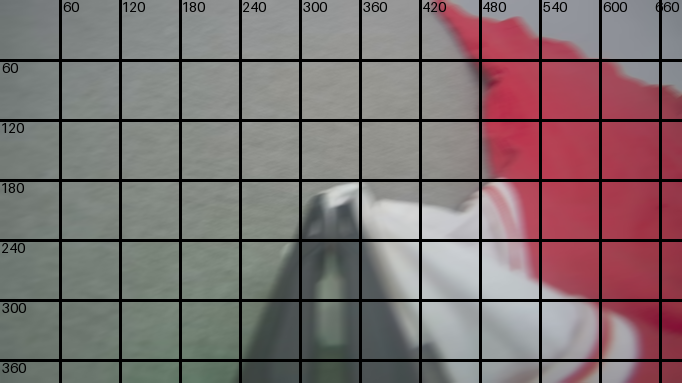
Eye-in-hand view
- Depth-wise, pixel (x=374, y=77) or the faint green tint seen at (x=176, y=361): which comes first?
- It's the faint green tint seen at (x=176, y=361).
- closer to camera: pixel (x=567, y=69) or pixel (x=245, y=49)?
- Pixel (x=245, y=49) is closer.
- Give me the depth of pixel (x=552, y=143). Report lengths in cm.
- It's roughly 16 centimetres from the lens.
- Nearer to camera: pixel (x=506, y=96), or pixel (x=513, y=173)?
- Pixel (x=513, y=173) is nearer.
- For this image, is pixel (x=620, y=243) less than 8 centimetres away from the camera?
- no
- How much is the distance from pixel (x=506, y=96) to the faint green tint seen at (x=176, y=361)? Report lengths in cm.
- About 23 centimetres apart.
